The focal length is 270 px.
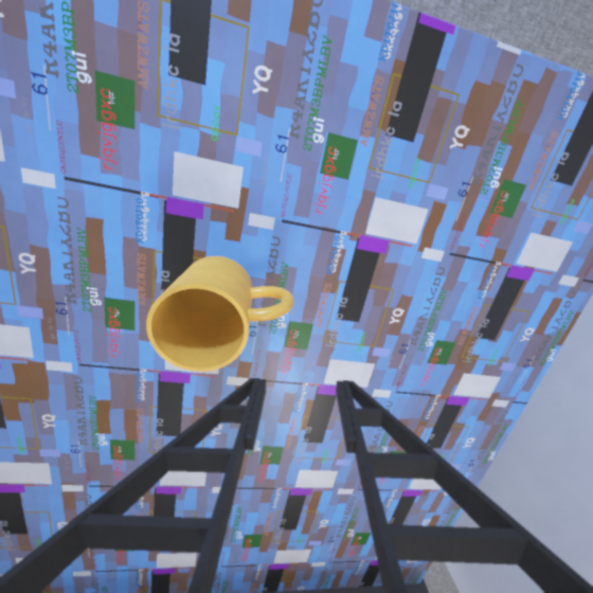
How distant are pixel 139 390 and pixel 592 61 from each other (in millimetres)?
1854

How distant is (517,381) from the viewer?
0.361m

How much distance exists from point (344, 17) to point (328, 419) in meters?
0.396

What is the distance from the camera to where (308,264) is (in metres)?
0.268

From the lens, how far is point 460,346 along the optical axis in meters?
0.328

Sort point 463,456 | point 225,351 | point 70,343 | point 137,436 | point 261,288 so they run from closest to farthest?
point 225,351 < point 261,288 < point 70,343 < point 137,436 < point 463,456

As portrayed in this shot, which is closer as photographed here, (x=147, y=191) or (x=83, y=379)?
(x=147, y=191)

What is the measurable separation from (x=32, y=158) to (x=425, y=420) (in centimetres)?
49.9

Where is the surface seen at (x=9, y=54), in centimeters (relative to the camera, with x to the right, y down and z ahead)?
(-20.2, -17.0, 18.8)

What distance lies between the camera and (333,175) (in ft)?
0.792

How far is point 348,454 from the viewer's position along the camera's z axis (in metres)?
0.371

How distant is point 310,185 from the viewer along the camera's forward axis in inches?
9.54

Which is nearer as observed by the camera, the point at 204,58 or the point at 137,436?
the point at 204,58

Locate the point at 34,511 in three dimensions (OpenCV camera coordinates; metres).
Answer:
(-0.332, 0.273, 0.339)

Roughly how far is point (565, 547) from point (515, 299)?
390 mm

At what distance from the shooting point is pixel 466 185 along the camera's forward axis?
0.259 metres

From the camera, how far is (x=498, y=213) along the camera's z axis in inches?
10.76
